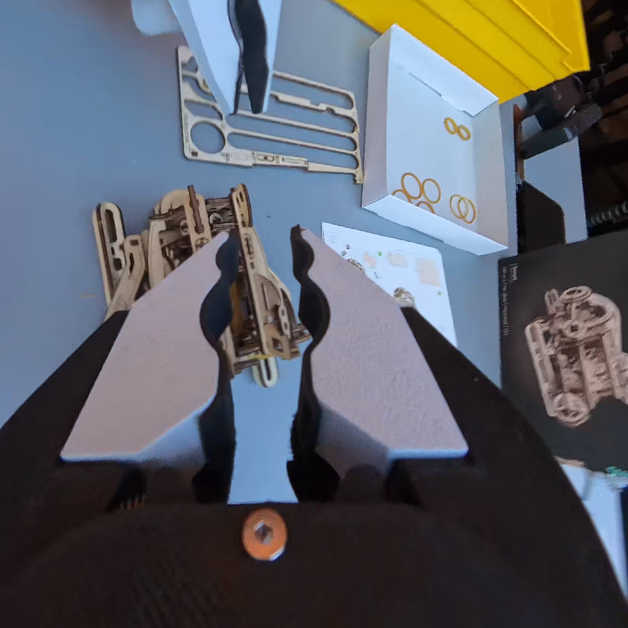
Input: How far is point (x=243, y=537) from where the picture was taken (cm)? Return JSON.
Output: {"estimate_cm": 5.4}
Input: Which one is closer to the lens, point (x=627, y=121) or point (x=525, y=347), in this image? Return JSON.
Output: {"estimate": "point (x=525, y=347)"}
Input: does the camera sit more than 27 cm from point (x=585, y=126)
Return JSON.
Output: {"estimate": true}
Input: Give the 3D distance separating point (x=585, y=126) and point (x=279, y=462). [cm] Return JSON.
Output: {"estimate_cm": 54.9}
